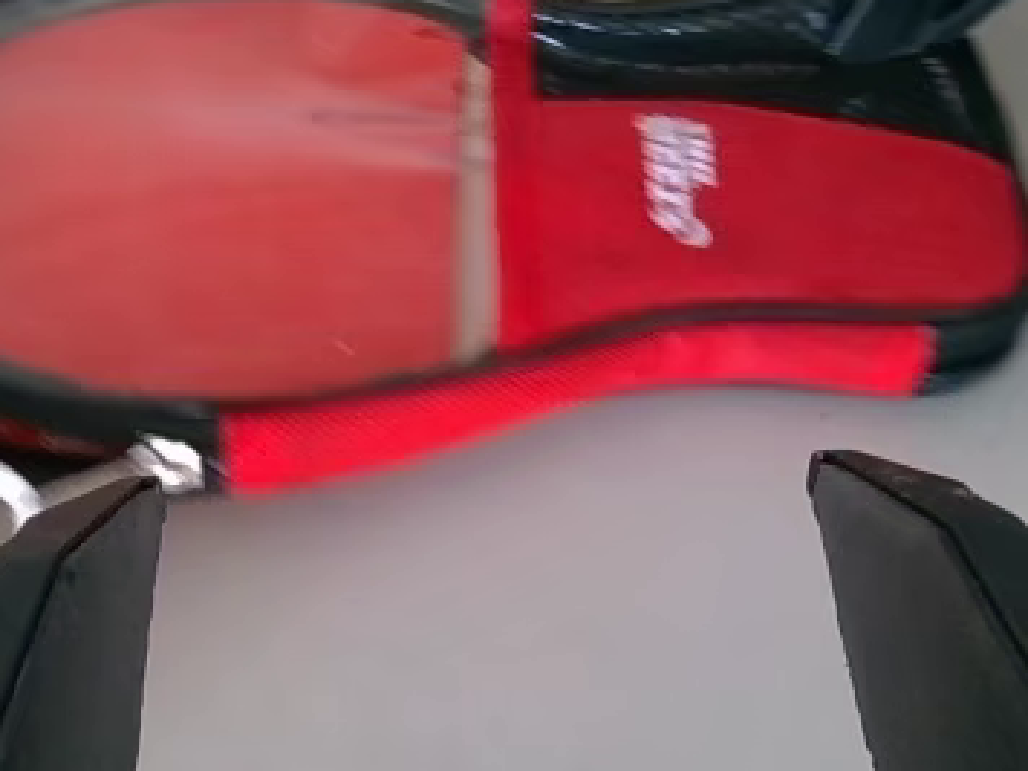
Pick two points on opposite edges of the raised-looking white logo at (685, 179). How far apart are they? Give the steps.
Physical size ≈ 1.6 cm
Endpoints: (646, 182), (715, 178)
Size in the image = √((715 − 646)² + (182 − 178)²) = 69 px
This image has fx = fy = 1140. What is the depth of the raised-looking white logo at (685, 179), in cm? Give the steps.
Distance = focal length × physical size / size in the image = 1140 × 1.6 / 69 = 26.4 cm
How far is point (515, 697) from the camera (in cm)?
20.7
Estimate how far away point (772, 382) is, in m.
0.252
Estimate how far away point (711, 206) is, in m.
0.259
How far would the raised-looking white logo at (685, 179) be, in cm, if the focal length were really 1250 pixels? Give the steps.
Distance = focal length × physical size / size in the image = 1250 × 1.6 / 69 = 29.0 cm
